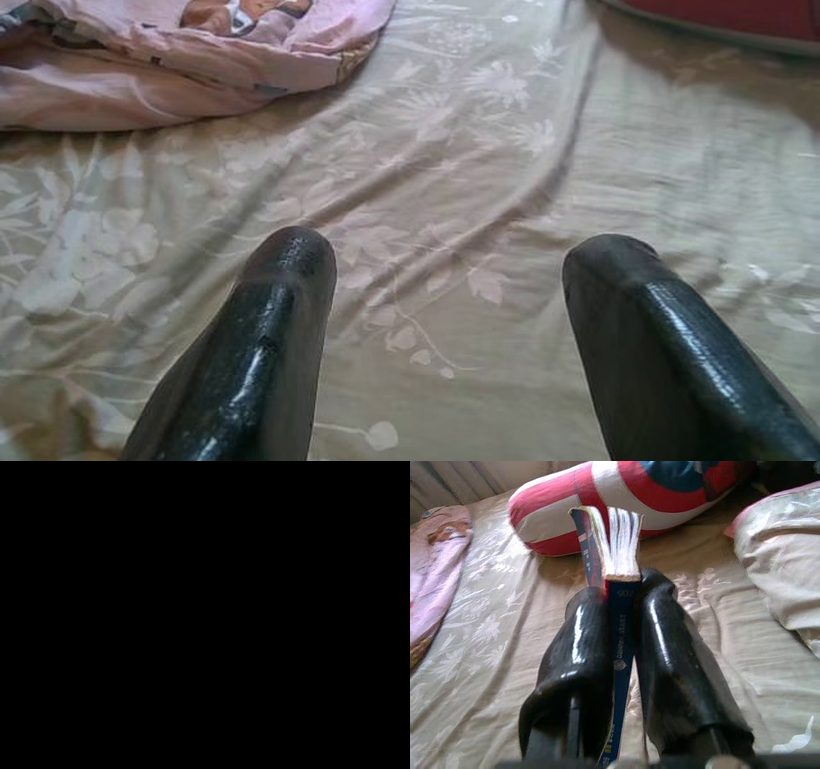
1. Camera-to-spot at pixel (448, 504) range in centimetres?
135.8 cm.
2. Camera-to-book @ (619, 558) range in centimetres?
8.4 cm.
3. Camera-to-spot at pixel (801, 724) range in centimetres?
31.2 cm.
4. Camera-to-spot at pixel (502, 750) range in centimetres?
42.2 cm.
